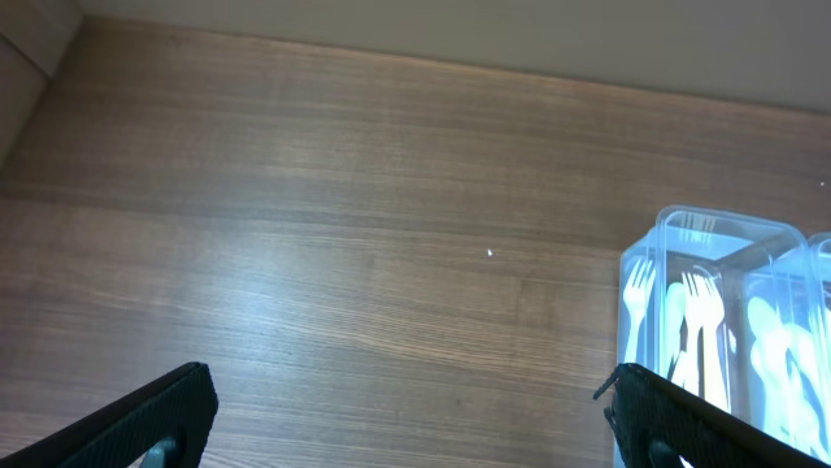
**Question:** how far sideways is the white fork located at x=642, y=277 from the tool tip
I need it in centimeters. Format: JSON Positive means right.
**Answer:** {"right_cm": 25.0}

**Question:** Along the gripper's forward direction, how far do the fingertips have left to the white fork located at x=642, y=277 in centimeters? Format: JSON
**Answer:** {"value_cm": 32.7}

